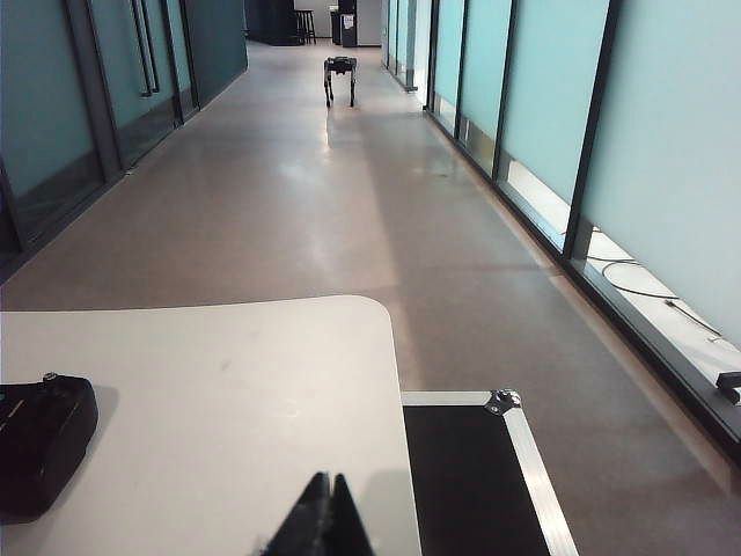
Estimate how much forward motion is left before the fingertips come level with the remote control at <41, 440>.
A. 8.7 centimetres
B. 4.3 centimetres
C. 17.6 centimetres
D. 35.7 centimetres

C.

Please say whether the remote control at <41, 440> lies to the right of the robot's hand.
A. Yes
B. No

B.

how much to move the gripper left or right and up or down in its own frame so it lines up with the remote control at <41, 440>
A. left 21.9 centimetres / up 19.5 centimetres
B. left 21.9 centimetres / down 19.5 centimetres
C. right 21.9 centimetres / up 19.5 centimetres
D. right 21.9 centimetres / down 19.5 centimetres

B.

